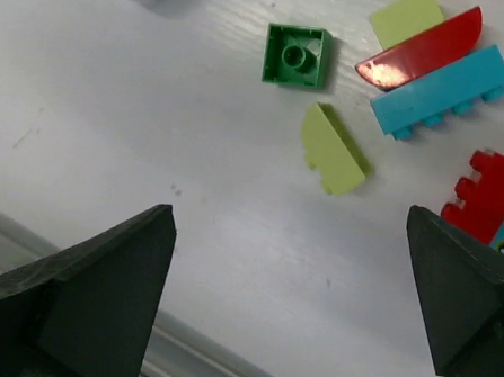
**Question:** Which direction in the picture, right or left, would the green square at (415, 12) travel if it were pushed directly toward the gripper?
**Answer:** Left.

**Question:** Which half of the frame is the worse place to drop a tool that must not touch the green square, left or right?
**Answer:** Right.

